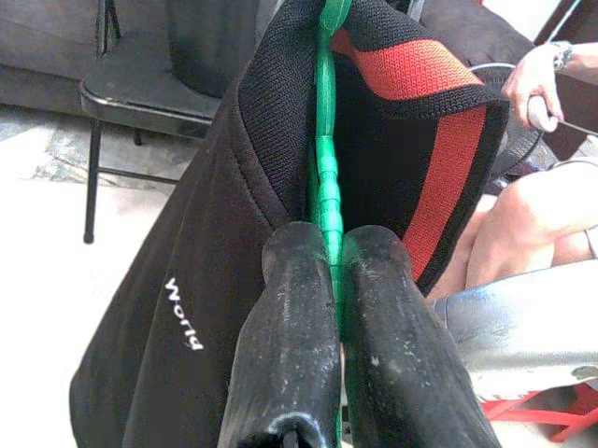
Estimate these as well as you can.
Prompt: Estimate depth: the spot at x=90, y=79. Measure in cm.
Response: 69.2 centimeters

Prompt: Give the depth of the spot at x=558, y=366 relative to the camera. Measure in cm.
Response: 28.0 centimeters

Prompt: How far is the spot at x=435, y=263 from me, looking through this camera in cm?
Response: 10.7 centimeters

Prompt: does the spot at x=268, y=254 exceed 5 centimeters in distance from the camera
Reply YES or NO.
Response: YES

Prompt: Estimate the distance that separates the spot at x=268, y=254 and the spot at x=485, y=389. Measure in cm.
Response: 31.6 centimeters

